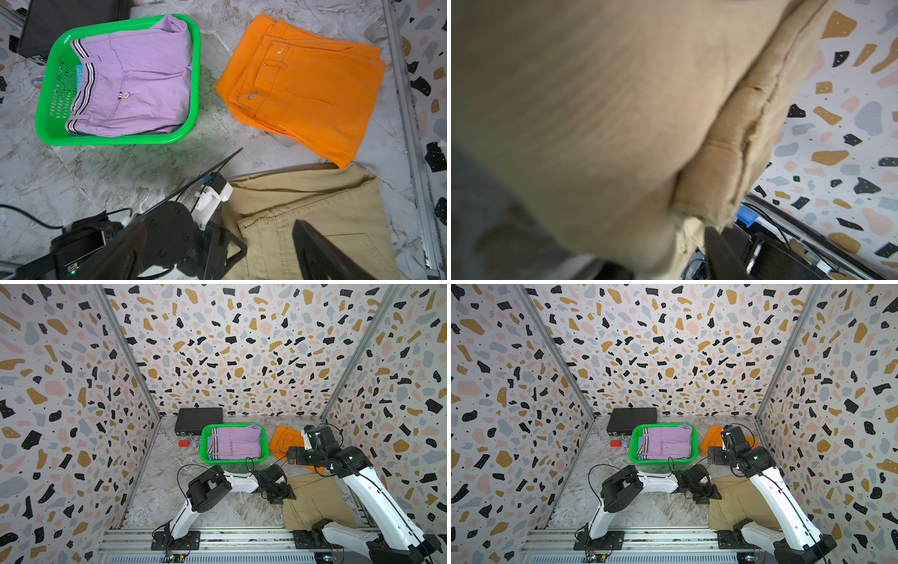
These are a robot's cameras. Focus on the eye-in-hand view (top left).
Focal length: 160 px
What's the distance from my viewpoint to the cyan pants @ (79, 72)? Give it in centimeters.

40.0 centimeters

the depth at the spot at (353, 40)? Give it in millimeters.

373 millimeters

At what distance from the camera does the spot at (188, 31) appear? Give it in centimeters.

32.1 centimeters

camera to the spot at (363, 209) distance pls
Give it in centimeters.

27.9 centimeters

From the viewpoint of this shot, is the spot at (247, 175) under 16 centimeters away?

No

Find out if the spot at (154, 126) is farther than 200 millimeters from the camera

Yes

